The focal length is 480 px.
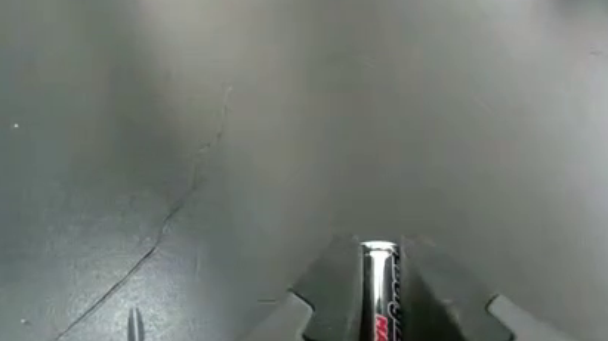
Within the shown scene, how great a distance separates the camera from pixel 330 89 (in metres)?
0.148

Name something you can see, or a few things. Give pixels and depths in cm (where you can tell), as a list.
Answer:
- battery (376, 325): 9.8 cm
- bare tabletop (298, 67)

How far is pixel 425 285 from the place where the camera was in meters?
0.076

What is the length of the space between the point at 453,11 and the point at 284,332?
5.06 inches

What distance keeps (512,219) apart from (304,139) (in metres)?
0.065

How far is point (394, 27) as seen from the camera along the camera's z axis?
15.3cm

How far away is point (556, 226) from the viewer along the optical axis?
0.135 meters

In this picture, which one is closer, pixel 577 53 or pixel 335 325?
pixel 335 325

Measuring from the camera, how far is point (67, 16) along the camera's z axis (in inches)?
6.09

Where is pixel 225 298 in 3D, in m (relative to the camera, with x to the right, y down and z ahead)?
(-0.021, 0.035, 0.131)

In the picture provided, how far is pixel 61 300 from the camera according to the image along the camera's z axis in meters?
0.131

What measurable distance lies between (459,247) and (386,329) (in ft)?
0.150

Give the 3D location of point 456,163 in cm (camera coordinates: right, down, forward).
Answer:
(4.6, -0.2, 14.0)

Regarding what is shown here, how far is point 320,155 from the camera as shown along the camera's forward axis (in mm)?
141

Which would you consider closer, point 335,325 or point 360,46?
point 335,325

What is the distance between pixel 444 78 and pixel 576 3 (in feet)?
0.182

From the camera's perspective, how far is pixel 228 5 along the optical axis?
0.512 feet
